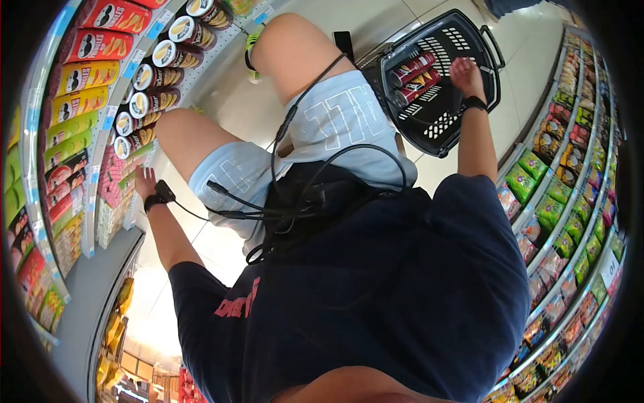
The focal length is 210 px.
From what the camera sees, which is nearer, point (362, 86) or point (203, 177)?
point (362, 86)

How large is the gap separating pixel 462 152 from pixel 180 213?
56.65 inches

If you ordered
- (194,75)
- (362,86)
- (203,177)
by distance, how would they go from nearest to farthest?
(362,86)
(203,177)
(194,75)

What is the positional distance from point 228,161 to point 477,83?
597 millimetres

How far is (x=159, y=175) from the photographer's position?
0.76 meters

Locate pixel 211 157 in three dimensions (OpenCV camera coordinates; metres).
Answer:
(-0.197, -0.064, 0.343)

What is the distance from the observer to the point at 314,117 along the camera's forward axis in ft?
1.04

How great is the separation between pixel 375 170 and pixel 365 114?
9.5cm

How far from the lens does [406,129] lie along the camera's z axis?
72.4cm

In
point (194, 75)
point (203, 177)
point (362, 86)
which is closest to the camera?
point (362, 86)

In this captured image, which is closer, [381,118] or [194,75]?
[381,118]

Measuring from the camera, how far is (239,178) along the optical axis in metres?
0.36

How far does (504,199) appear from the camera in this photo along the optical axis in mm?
1070

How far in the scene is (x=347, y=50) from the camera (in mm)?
708

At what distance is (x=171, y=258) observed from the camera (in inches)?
12.98

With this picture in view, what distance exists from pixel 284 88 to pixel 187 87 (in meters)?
0.55

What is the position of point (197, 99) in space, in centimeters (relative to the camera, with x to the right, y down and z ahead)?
(-50.1, -38.6, 68.6)

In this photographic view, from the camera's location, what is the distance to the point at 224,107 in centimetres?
72.3

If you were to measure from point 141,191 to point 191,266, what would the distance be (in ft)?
1.03

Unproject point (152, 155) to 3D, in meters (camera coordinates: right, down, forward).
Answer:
(-0.724, -0.159, 0.674)

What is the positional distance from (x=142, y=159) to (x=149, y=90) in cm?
35.1

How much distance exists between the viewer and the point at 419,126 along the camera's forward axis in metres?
0.69
